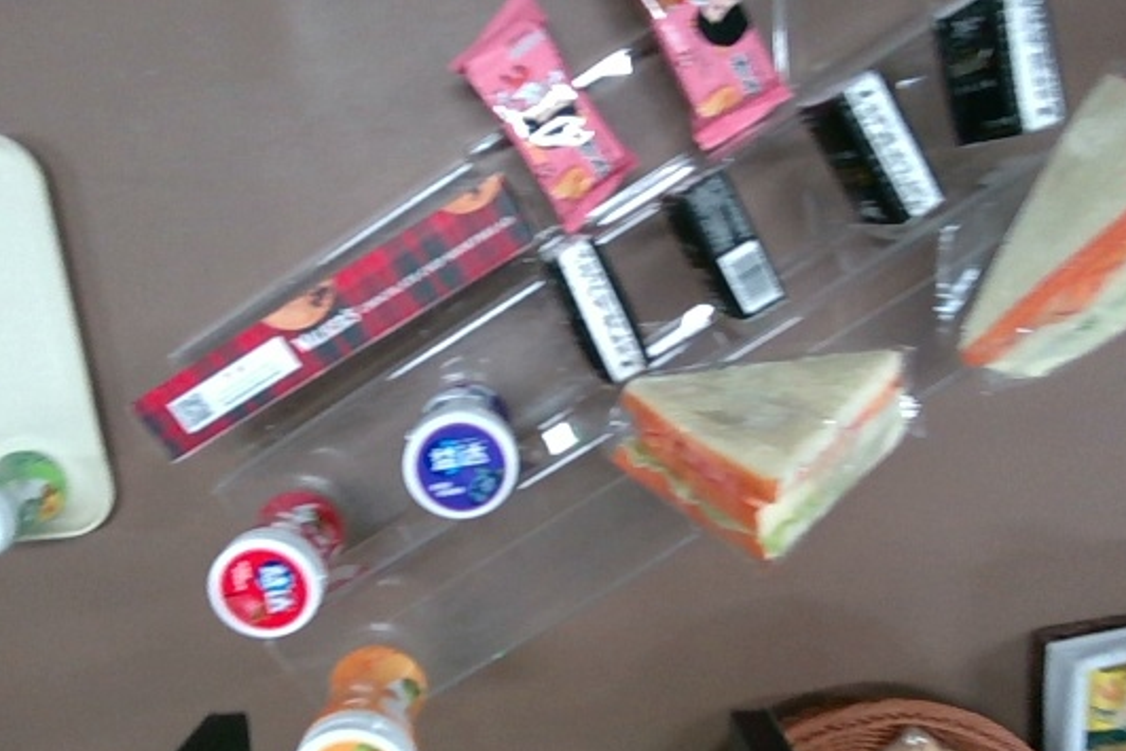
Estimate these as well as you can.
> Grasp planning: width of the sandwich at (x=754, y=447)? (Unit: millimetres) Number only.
134
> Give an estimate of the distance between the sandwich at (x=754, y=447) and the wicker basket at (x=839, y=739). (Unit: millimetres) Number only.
380
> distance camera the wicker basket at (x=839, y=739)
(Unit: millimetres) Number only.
608
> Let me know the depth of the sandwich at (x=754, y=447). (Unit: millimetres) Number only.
330
